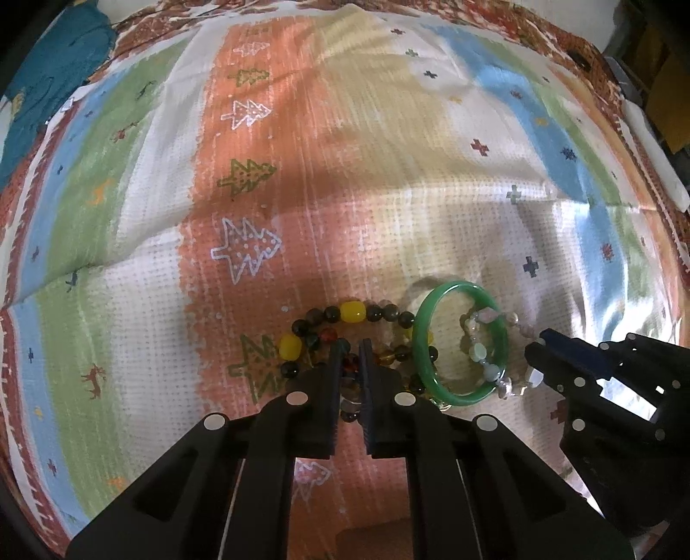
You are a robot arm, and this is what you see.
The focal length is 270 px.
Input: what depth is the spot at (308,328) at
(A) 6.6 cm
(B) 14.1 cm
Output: B
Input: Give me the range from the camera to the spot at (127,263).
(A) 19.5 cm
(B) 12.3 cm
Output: B
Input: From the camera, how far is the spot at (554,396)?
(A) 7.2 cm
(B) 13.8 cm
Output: B
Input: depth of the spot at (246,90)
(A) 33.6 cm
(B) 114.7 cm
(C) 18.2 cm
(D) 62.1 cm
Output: C
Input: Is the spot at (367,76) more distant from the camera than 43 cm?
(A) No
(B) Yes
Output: A
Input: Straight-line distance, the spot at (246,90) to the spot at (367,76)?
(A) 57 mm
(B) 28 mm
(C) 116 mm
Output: C
